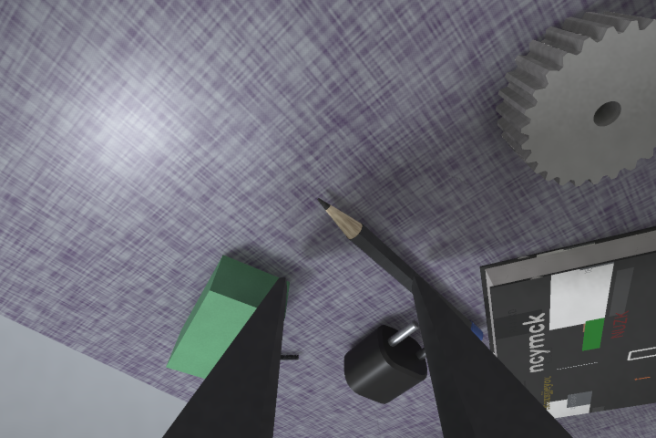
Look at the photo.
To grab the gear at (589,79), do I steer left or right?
right

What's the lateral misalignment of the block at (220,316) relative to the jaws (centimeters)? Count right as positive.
-5.5

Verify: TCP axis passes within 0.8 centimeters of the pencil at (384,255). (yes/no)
No

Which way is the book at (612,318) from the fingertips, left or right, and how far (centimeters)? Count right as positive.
+12.1

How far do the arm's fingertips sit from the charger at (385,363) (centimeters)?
4.7

